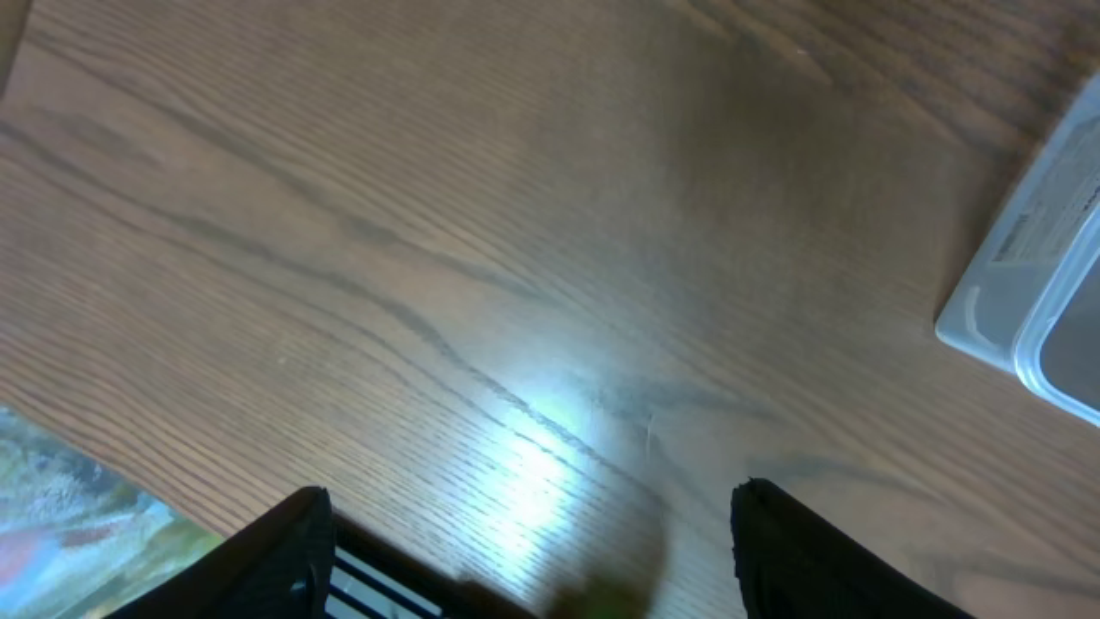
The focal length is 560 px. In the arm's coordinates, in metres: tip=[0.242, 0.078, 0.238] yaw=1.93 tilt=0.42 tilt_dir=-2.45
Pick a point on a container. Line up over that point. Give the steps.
Container: pixel (1021, 312)
Spot straight below the gripper: (611, 342)
Error right in the picture ≈ 0.172 m
Error up in the picture ≈ 0.027 m
Picture right, in the arm's axes = (cos(yaw), sin(yaw)) = (cos(1.93), sin(1.93)) = (-0.352, 0.936)
Picture up, in the arm's axes = (-sin(yaw), cos(yaw)) = (-0.936, -0.352)
Move = error right × picture right + error up × picture up = 0.172 × (-0.352, 0.936) + 0.027 × (-0.936, -0.352) = (-0.086, 0.151) m
Goal = tip + move = (0.242, 0.078) + (-0.086, 0.151) = (0.156, 0.229) m
Length of the move = √((-0.086)² + 0.151²) = 0.174 m
Lined up before moving (within 0.02 m)? 0.174 ≥ 0.02, so no
